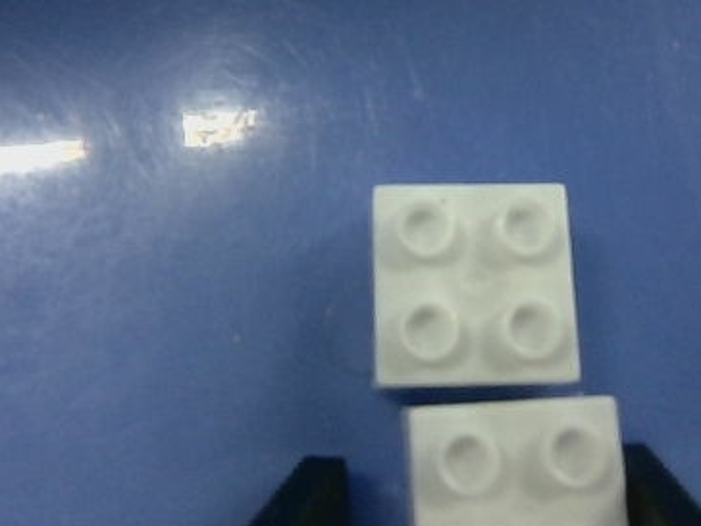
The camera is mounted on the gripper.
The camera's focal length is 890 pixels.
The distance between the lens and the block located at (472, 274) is 142 mm.
